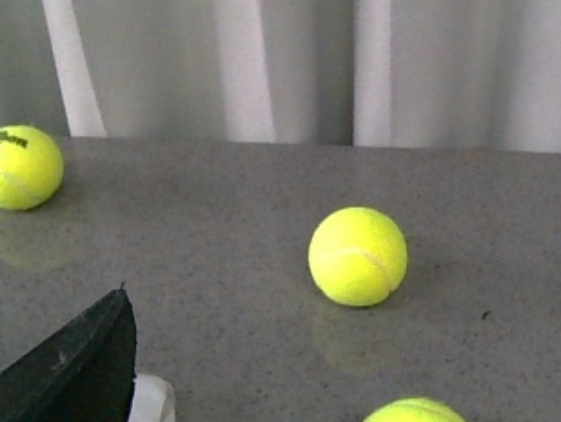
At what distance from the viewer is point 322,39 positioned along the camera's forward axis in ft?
2.235

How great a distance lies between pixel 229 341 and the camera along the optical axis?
493mm

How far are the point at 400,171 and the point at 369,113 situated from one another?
0.068m

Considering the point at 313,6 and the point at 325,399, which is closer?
the point at 325,399

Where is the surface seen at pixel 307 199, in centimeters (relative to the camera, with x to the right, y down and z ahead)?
(2.5, -1.1, 63.6)

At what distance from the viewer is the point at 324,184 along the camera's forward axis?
65.6cm

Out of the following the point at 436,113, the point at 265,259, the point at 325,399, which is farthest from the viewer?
the point at 436,113

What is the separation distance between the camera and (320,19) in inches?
26.29

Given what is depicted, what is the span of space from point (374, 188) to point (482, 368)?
22.8 cm

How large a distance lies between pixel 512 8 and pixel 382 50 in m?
0.127

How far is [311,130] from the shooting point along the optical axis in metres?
0.735

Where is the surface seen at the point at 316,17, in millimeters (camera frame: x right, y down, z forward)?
(34, -180, 663)

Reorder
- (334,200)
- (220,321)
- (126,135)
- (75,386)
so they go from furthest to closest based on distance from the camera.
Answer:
(126,135) → (334,200) → (220,321) → (75,386)

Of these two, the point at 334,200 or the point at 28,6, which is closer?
the point at 334,200

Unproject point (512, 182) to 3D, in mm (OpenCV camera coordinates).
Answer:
(213, -26, 644)

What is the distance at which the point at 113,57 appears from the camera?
0.701 metres

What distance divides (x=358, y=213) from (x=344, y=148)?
0.224m

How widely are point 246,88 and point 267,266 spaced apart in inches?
8.49

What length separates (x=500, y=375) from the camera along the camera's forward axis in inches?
17.84

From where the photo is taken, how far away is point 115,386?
98mm

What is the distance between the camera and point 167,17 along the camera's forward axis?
0.693 m

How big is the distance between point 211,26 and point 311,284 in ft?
0.924

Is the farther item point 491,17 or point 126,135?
point 126,135
